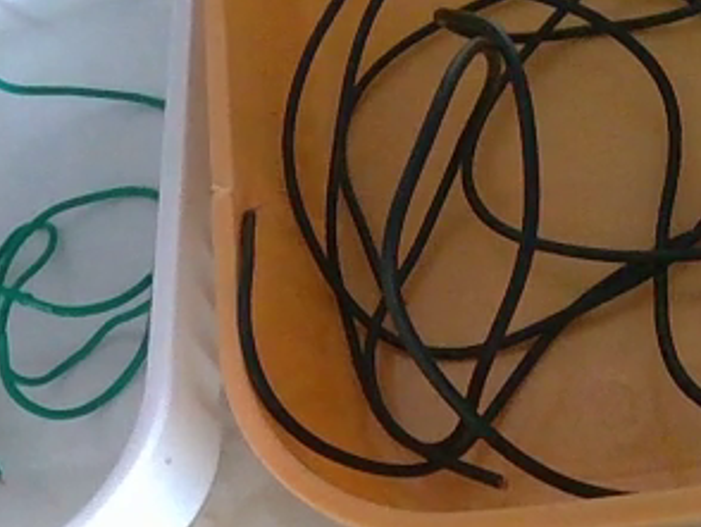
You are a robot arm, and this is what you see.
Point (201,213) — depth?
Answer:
24 cm
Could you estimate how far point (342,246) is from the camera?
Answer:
28 cm
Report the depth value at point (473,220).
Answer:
28 cm
